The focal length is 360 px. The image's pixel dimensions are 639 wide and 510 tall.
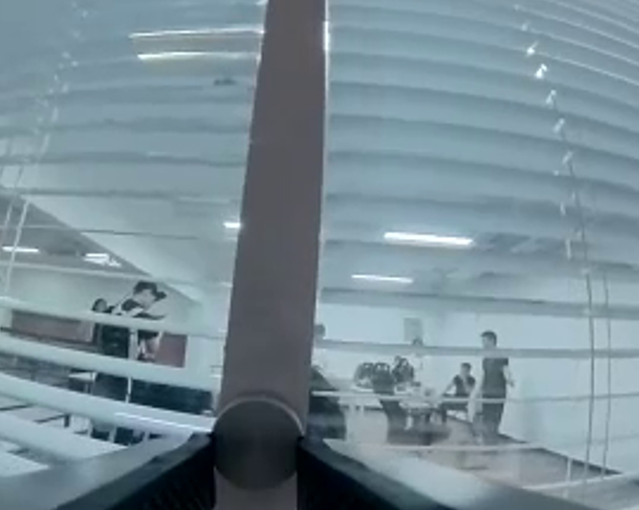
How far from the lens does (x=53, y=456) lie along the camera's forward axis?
117 millimetres

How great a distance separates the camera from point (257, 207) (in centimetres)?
12.6

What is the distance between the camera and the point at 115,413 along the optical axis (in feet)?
0.41

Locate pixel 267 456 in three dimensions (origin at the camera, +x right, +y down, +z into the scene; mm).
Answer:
(-16, 68, 109)

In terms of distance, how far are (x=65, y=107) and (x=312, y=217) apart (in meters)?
0.17

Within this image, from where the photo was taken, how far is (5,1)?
19.1 cm

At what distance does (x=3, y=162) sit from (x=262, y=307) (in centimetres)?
18.1

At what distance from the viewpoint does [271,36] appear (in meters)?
0.14

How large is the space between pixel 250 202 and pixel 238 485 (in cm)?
9.9

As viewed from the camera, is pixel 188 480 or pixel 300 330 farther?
pixel 300 330

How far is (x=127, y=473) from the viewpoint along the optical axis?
0.236 ft

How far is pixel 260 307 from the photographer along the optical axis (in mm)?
126

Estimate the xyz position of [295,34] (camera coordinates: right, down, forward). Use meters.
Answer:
(-0.008, -0.098, 0.145)

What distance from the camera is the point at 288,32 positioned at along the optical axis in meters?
0.14

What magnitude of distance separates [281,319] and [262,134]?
70mm

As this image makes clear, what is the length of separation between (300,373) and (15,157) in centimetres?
20.2

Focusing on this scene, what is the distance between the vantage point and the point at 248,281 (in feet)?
0.41

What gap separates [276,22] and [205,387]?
0.532 feet

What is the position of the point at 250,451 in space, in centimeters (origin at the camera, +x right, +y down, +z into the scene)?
(-2.1, 6.6, 10.9)
